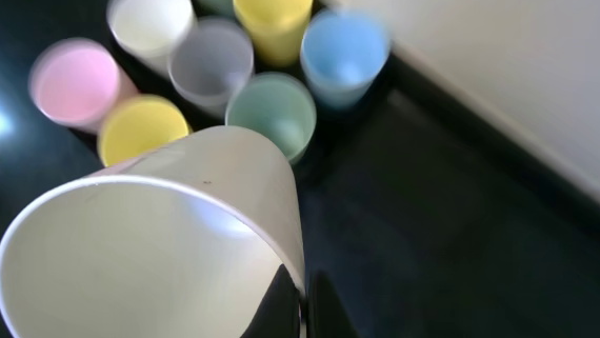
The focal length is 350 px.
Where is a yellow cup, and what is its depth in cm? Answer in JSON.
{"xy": [145, 124], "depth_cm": 30.6}
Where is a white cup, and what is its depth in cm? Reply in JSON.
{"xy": [142, 252], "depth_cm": 11.7}
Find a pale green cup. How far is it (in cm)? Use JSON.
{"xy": [272, 108], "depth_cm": 32.5}
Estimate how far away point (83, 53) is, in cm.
30.9
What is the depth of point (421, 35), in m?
0.312
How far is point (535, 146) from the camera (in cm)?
31.3
